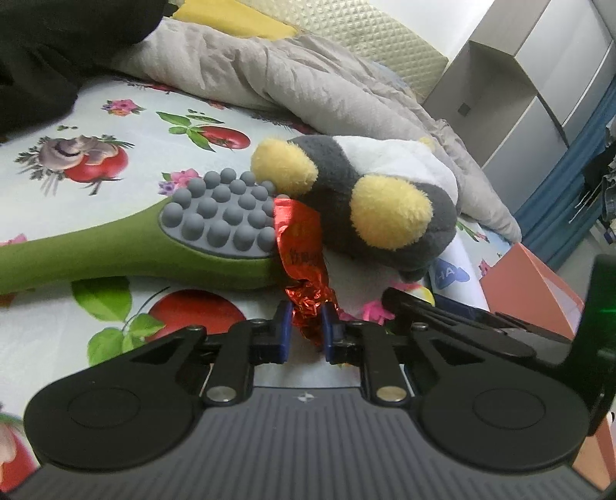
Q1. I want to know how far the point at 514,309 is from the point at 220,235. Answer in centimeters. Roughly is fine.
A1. 30

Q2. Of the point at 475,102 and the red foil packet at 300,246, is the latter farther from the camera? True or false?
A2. False.

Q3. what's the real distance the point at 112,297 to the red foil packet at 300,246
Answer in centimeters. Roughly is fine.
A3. 13

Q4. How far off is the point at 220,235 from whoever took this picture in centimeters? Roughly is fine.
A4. 17

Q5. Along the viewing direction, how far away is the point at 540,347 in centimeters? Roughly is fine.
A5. 12

